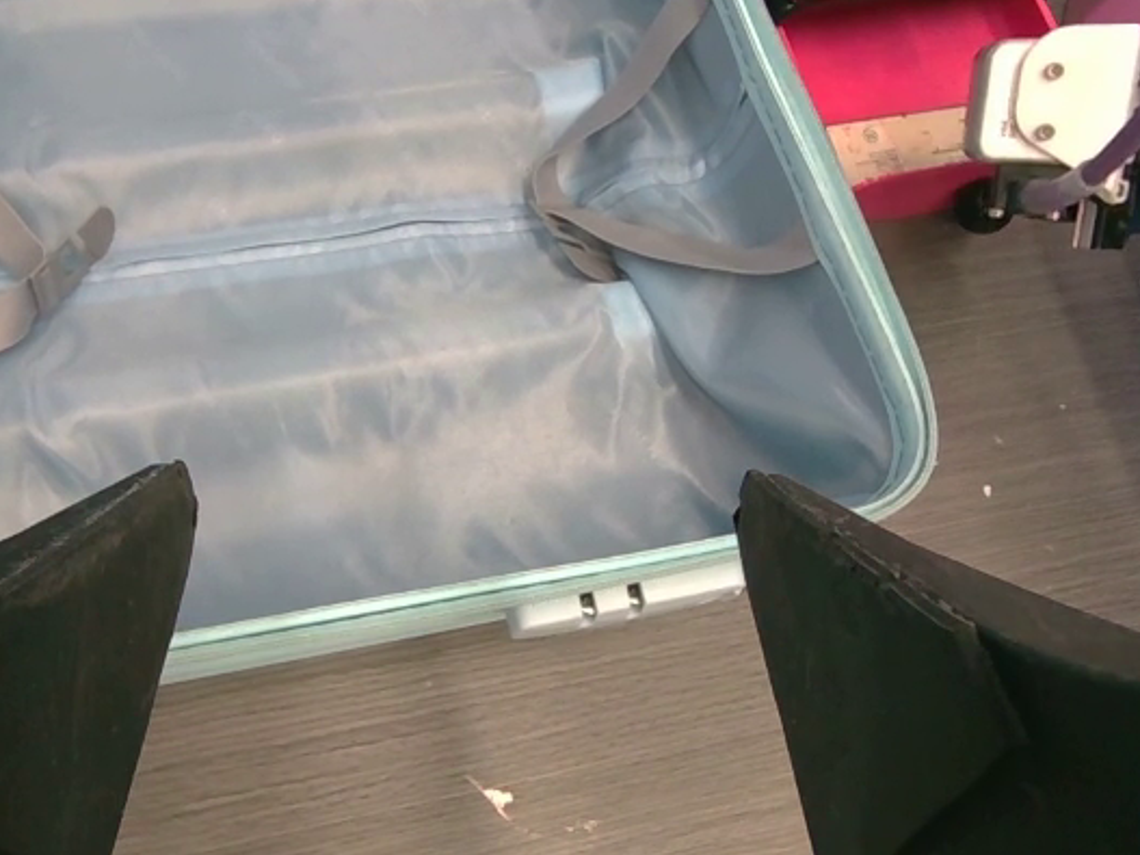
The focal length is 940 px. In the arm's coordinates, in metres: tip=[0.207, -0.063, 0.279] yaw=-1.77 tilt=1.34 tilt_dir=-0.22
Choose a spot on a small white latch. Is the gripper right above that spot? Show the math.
Small white latch: at (604, 607)
Spot straight below the gripper: (419, 707)
Offset right in the image: about 0.059 m
Offset up in the image: about 0.021 m
Image right, in the arm's axes = (cos(yaw), sin(yaw)) = (cos(-1.77), sin(-1.77)) = (-0.198, -0.980)
Image up, in the arm's axes = (-sin(yaw), cos(yaw)) = (0.980, -0.198)
Move = offset right * image right + offset up * image up = 0.059 * (-0.198, -0.980) + 0.021 * (0.980, -0.198) = (0.009, -0.062) m
Goal = tip + move = (0.207, -0.063) + (0.009, -0.062) = (0.216, -0.125) m
Length of the move = sqrt(0.009^2 + (-0.062)^2) = 0.063 m
Lined up (within 0.02 m)? 0.063 >= 0.02, so no
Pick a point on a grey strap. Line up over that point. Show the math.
Grey strap: at (591, 234)
Spot straight below the gripper: (419, 707)
Offset right in the image: about 0.078 m
Offset up in the image: about 0.219 m
Image right, in the arm's axes = (cos(yaw), sin(yaw)) = (cos(-1.77), sin(-1.77)) = (-0.198, -0.980)
Image up, in the arm's axes = (-sin(yaw), cos(yaw)) = (0.980, -0.198)
Move = offset right * image right + offset up * image up = 0.078 * (-0.198, -0.980) + 0.219 * (0.980, -0.198) = (0.199, -0.120) m
Goal = tip + move = (0.207, -0.063) + (0.199, -0.120) = (0.406, -0.183) m
Length of the move = sqrt(0.199^2 + (-0.120)^2) = 0.232 m
Lined up before the move (within 0.02 m)? 0.232 >= 0.02, so no
